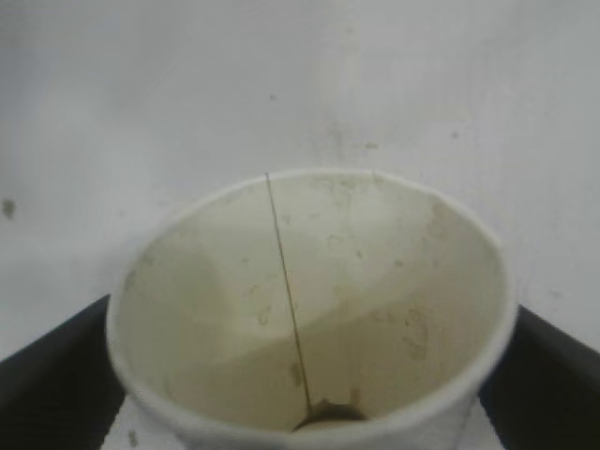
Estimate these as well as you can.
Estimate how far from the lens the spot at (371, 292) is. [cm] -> 15.2
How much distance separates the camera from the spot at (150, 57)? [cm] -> 16.8
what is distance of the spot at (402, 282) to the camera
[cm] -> 14.5
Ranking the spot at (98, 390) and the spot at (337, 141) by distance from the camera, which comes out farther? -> spot at (337, 141)
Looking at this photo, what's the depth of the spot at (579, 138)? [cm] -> 16.1
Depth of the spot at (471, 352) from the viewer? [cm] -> 12.1
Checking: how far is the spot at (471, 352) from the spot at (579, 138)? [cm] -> 8.7
